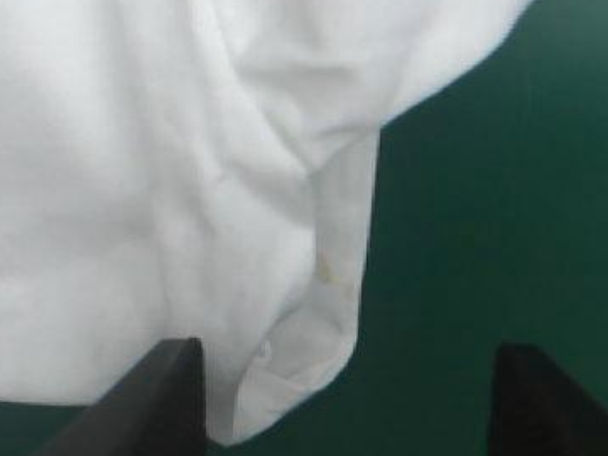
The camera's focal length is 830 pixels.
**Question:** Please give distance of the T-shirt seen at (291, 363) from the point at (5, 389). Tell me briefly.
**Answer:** The T-shirt seen at (291, 363) and the point at (5, 389) are 5.5 centimeters apart.

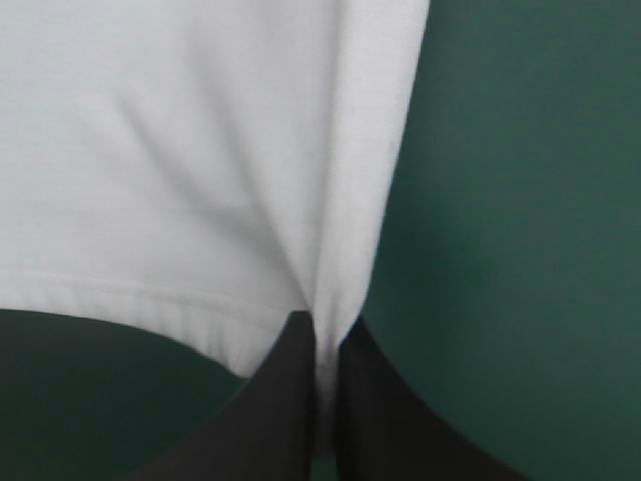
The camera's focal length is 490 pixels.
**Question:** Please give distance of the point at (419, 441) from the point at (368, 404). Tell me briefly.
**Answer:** The point at (419, 441) and the point at (368, 404) are 1.3 centimeters apart.

